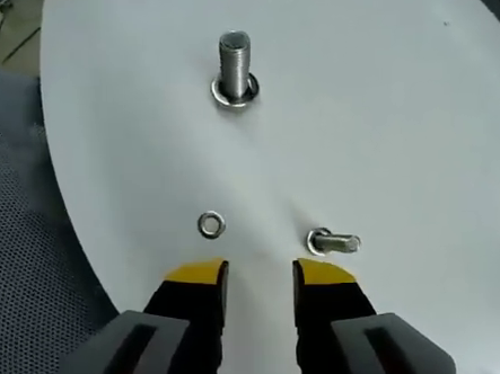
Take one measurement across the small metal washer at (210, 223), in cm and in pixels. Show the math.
Physical size ≈ 2.0 cm
Edges: (201, 214), (221, 234)
Size in pixels = √((221 - 201)² + (234 - 214)²) = 28 px
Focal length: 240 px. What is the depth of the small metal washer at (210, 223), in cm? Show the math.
Depth = focal length × physical size / size in pixels = 240 × 2.0 / 28 = 17.1 cm
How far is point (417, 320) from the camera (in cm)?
13.9
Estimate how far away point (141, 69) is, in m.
0.198
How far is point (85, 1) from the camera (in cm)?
23.7
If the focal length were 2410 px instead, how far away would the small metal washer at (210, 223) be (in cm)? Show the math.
Depth = focal length × physical size / size in pixels = 2410 × 2.0 / 28 = 172.1 cm
